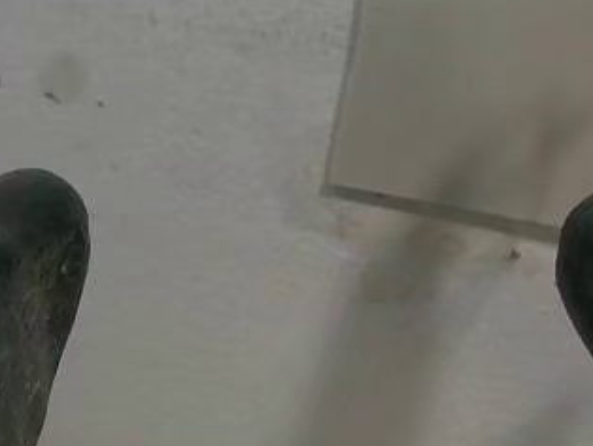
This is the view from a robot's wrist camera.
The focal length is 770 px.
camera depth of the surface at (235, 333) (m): 0.403
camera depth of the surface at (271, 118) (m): 0.364
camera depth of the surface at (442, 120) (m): 0.350
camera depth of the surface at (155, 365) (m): 0.417
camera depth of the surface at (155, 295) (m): 0.404
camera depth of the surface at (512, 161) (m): 0.351
